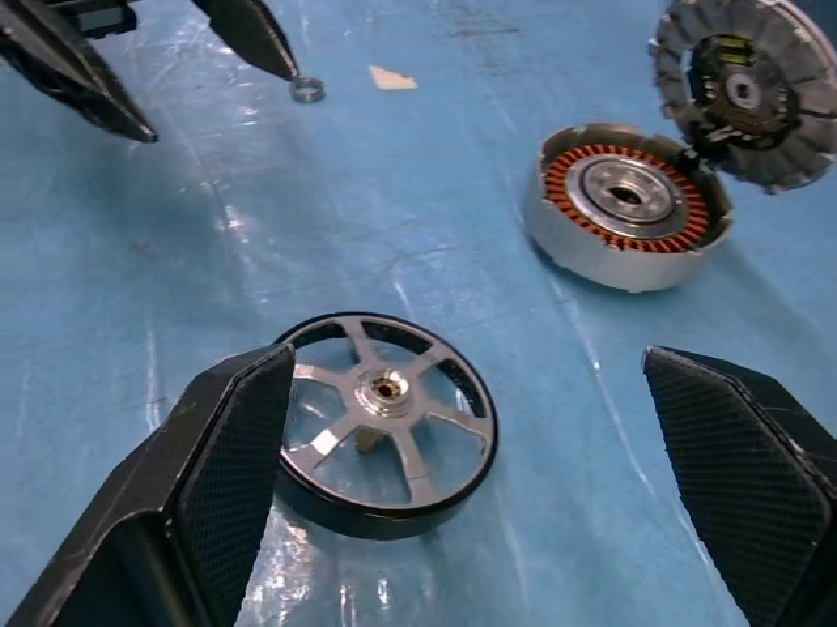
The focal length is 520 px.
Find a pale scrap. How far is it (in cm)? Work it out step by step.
Pixel: (394, 79)
Opposite edges: (372, 77), (411, 77)
Size in the image = 411 - 372 = 39 px
True size: about 2.6 cm
Depth = focal length * true size / size in the image = 520 * 2.6 / 39 = 34.7 cm
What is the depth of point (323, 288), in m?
0.227
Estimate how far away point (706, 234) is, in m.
0.231
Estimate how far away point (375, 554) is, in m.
0.165
